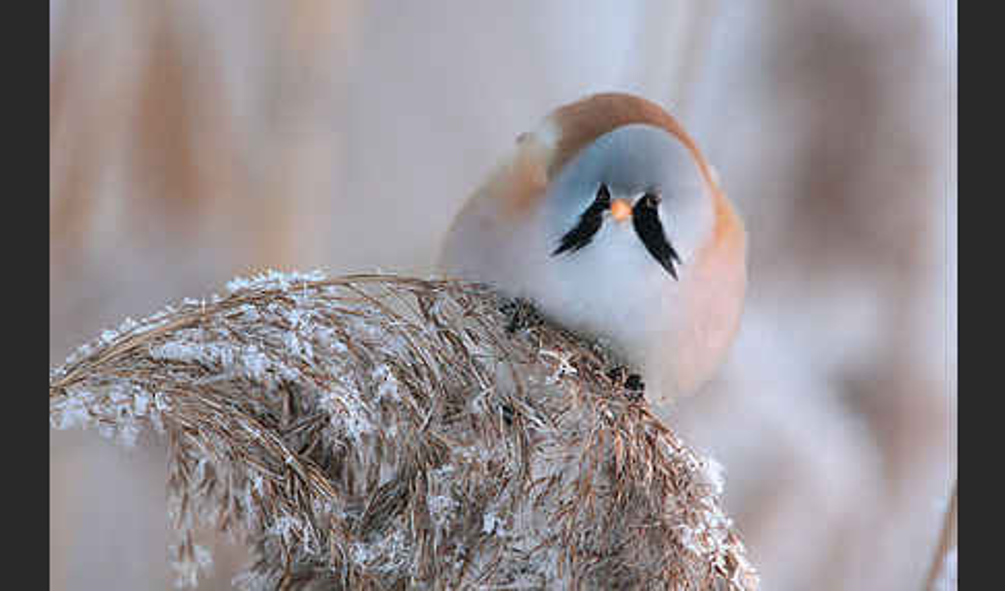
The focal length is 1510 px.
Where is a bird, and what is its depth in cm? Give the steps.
Position in the image: (613, 238)
Edge pixels: (509, 156), (733, 333)
Size in the image = √((733 - 509)² + (333 - 156)²) = 285 px
Physical size ≈ 5.8 cm
Depth = focal length × physical size / size in the image = 1510 × 5.8 / 285 = 30.7 cm
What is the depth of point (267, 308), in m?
0.26
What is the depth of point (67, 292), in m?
0.37
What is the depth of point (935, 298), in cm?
40.3
